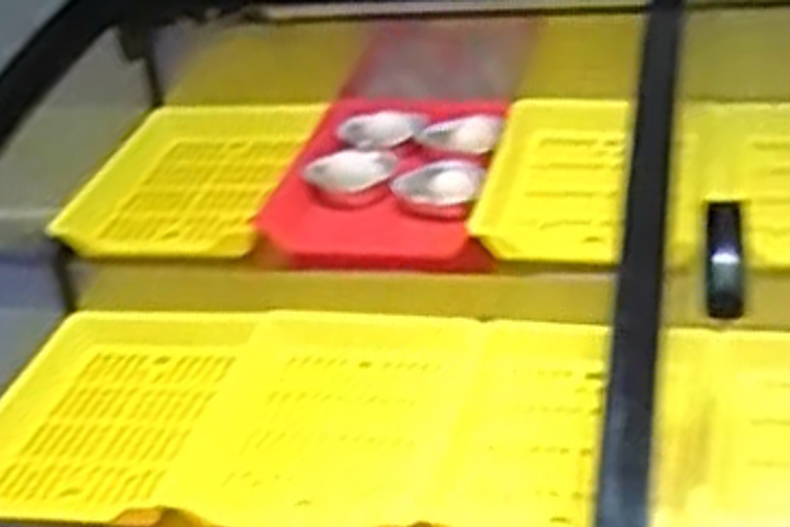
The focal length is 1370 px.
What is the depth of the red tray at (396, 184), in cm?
123.7
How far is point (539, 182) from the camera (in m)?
1.216
